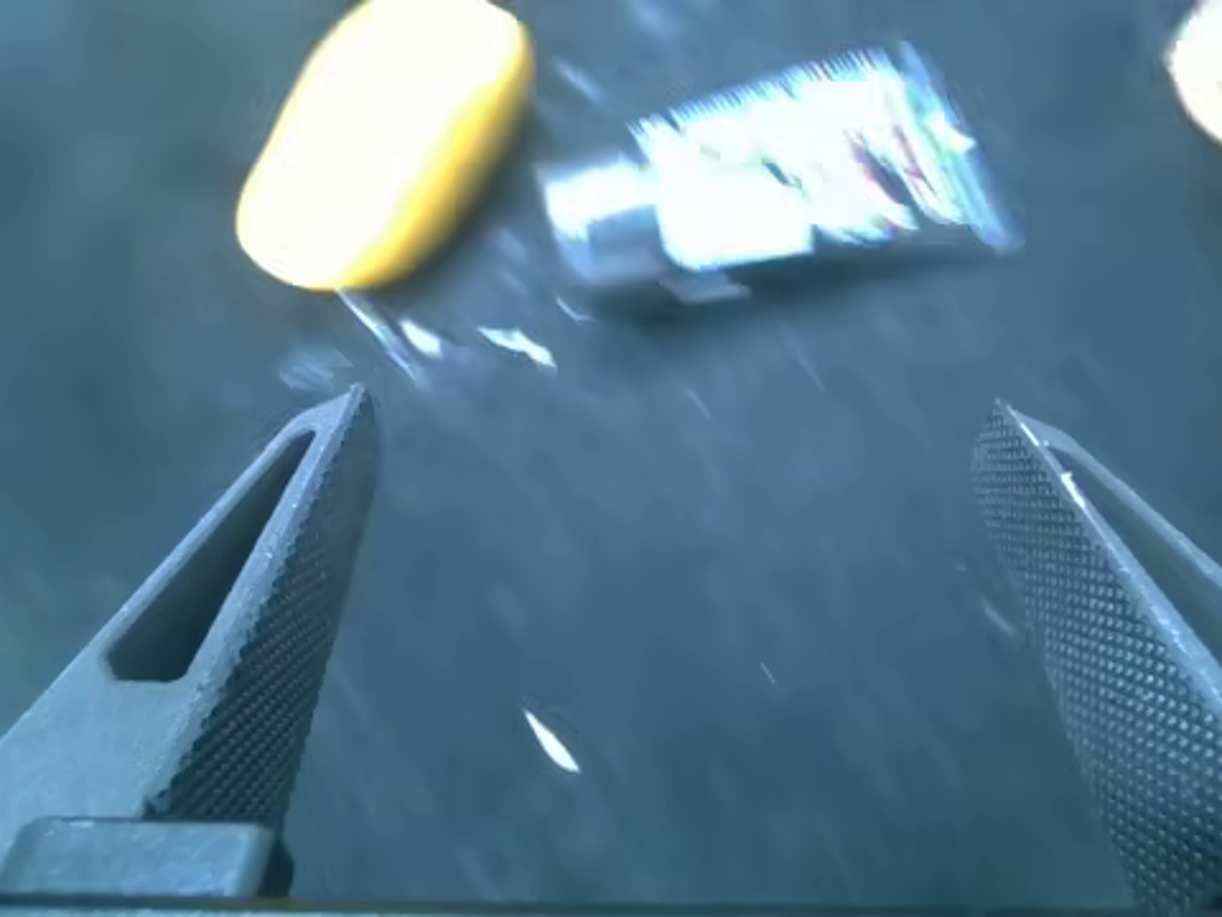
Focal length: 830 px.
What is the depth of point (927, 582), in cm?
23.7
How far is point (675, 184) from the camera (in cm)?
23.9
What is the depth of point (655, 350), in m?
0.276
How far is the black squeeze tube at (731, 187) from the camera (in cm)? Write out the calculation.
Physical size ~ 13.6 cm
Endpoints: (551, 220), (977, 142)
Apparent size = sqrt((977 - 551)**2 + (220 - 142)**2) = 433 px
Distance from the camera = focal length * physical size / apparent size = 830 * 13.6 / 433 = 26.1 cm
